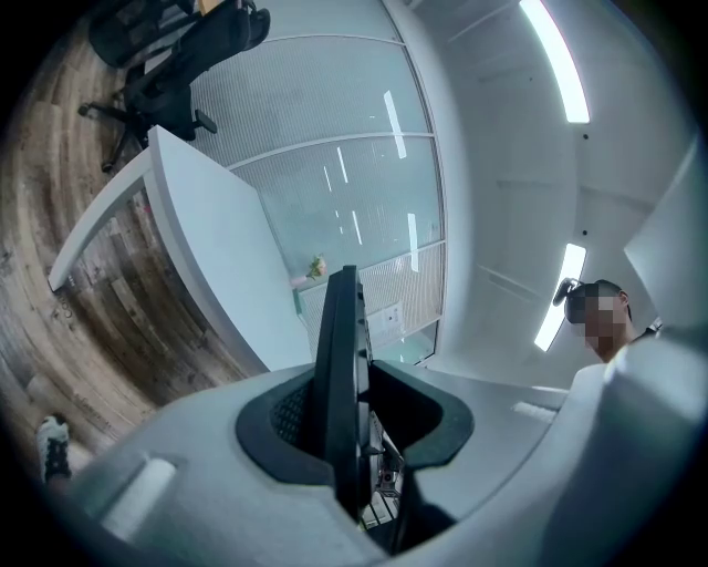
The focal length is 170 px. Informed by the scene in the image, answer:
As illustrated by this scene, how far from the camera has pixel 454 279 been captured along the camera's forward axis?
2011mm

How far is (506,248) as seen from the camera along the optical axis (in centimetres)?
167.7

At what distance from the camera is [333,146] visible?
41.22 inches

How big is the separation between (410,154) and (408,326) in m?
1.913

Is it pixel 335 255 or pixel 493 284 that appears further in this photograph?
pixel 493 284

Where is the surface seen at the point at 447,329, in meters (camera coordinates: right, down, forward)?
(1.453, 0.755, 2.421)

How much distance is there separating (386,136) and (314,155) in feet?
2.095

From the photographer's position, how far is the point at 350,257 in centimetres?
143.9

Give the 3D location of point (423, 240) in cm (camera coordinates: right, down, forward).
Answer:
(69.4, -43.3, 164.2)

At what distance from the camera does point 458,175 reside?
4.825 ft

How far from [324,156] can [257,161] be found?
1.604ft

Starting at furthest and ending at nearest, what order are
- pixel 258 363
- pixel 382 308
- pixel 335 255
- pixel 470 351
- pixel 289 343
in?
pixel 470 351 → pixel 382 308 → pixel 335 255 → pixel 289 343 → pixel 258 363

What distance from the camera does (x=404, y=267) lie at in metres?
1.680

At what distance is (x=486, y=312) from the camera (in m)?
2.213

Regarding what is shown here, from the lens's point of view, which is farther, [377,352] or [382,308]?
[377,352]

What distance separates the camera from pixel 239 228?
51.8 centimetres

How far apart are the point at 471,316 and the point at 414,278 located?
1.621 metres
